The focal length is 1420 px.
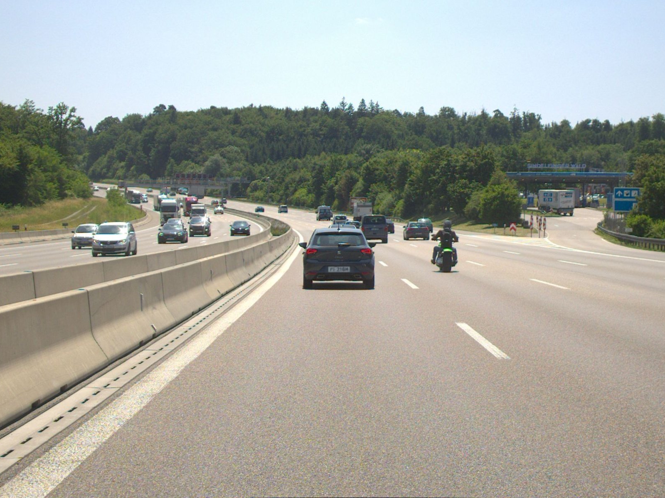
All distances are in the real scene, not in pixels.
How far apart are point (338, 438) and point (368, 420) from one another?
109 centimetres

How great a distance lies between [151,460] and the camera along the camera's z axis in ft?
31.2

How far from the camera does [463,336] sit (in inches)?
797

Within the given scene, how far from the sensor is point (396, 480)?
8.82 meters

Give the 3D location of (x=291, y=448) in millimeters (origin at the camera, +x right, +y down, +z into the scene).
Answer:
(-286, 1400, 10063)

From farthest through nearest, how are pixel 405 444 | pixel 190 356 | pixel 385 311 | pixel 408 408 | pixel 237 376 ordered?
pixel 385 311, pixel 190 356, pixel 237 376, pixel 408 408, pixel 405 444

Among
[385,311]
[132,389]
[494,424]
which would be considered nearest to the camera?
[494,424]

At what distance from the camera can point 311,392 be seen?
13542 mm

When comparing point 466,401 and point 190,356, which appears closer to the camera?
point 466,401

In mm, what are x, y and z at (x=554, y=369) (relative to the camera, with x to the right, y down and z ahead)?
(2458, 1321, 15729)

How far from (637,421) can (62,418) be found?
4.68m

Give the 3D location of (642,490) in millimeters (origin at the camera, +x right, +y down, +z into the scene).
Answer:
(1834, 1423, 8405)

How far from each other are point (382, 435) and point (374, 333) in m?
10.4

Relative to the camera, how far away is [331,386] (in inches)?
556

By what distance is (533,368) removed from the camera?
1583 cm

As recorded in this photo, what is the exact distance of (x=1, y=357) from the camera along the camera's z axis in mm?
10858

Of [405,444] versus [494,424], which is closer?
[405,444]

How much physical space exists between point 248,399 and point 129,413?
1383mm

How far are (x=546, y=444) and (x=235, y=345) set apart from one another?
29.8 feet

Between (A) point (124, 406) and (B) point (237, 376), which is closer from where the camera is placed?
(A) point (124, 406)

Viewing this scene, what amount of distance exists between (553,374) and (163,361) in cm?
462

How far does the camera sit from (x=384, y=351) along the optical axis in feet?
59.6

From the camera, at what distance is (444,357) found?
17410mm
